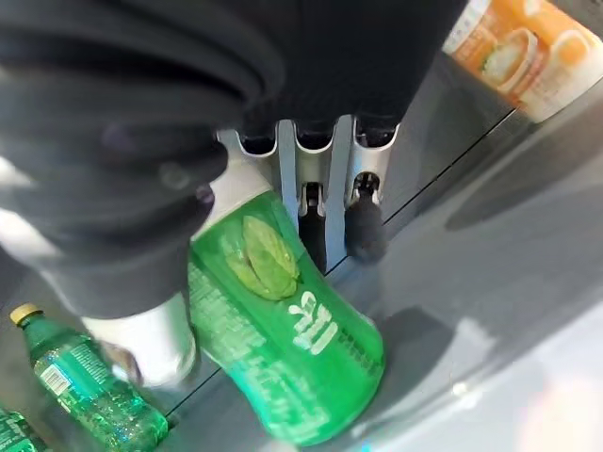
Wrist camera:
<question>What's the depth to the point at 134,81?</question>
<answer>42 mm</answer>
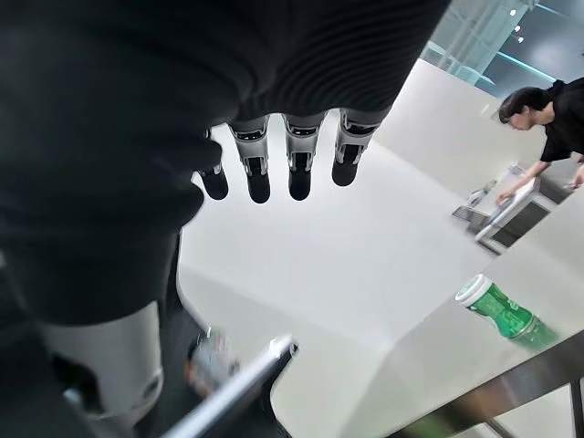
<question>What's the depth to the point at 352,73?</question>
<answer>66 mm</answer>
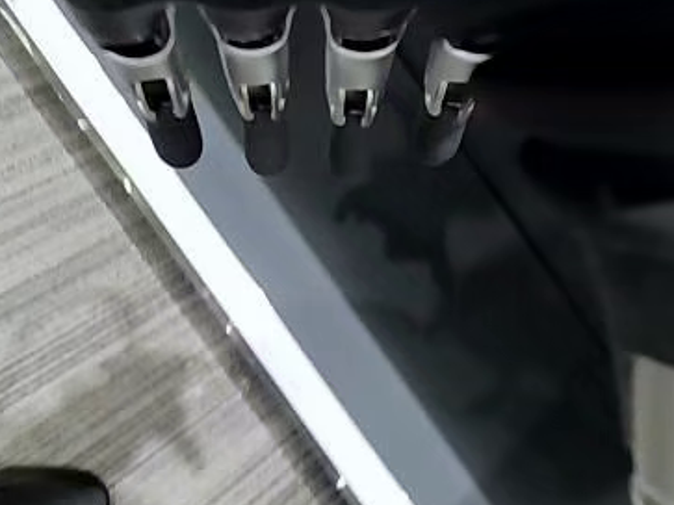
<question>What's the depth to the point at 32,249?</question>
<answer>557 mm</answer>
